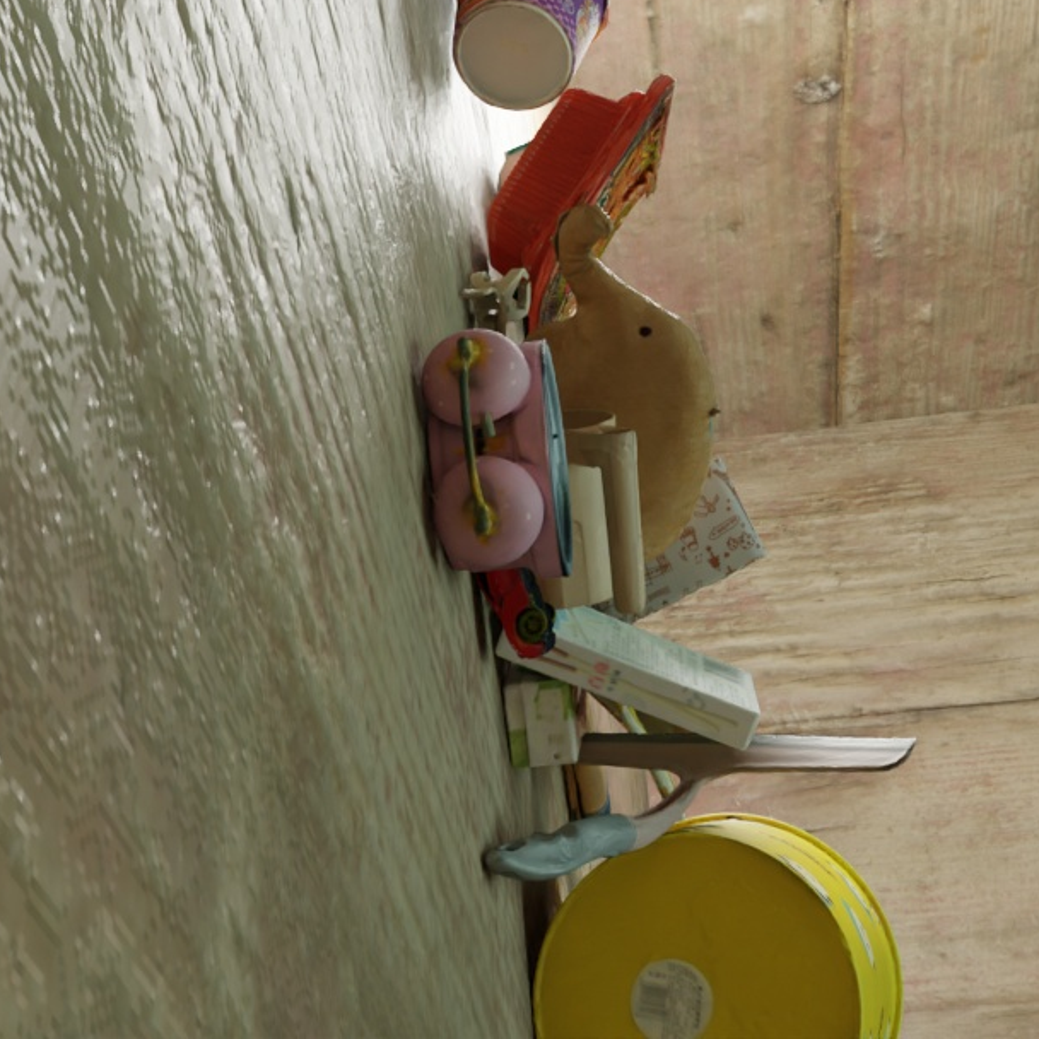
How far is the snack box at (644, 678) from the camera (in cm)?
93.1
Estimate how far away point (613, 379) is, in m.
0.93
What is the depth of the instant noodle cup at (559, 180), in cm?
111.0
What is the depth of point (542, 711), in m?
0.94
